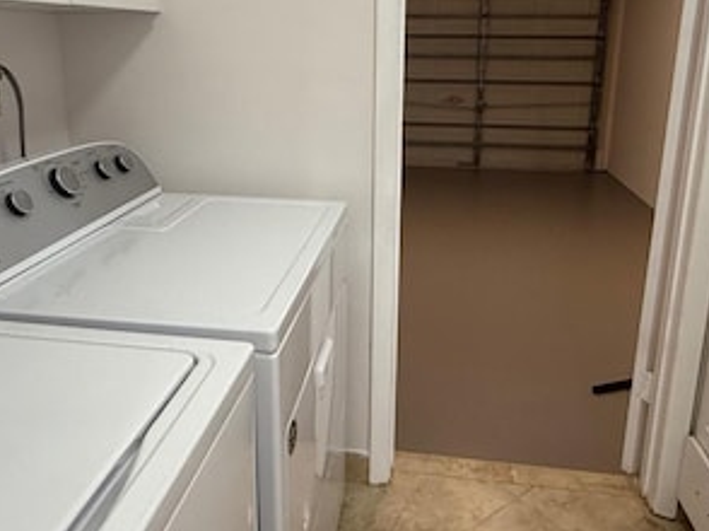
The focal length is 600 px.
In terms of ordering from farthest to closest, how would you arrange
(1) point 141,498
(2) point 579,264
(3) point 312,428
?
(2) point 579,264 > (3) point 312,428 > (1) point 141,498

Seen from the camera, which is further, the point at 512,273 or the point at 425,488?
the point at 512,273

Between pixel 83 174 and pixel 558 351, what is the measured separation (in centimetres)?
211

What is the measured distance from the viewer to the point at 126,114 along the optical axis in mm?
1632

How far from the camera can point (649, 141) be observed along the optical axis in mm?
5054

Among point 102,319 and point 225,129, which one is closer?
point 102,319

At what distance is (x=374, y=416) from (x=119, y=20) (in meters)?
1.35

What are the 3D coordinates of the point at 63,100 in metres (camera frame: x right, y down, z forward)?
(-0.82, -0.48, 1.63)

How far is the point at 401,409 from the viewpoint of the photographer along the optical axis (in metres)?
2.30

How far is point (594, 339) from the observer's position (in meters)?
2.79

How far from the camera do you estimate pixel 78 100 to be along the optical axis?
164 centimetres

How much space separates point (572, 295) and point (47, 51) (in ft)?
8.98

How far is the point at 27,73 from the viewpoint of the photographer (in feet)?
4.82

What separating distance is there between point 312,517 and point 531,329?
185cm

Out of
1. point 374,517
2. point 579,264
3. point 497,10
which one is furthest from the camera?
point 497,10

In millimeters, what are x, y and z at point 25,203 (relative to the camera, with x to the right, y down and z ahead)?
(-606, -123, 1095)

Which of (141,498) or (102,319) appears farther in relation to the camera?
(102,319)

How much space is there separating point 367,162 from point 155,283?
0.75 meters

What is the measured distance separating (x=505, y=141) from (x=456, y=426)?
16.2 feet

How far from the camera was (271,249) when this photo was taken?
1.18 m

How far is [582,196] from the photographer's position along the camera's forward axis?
5.36 m

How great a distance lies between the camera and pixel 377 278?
1699mm

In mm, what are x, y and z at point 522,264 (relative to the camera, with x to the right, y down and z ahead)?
(1037, -42, 3698)
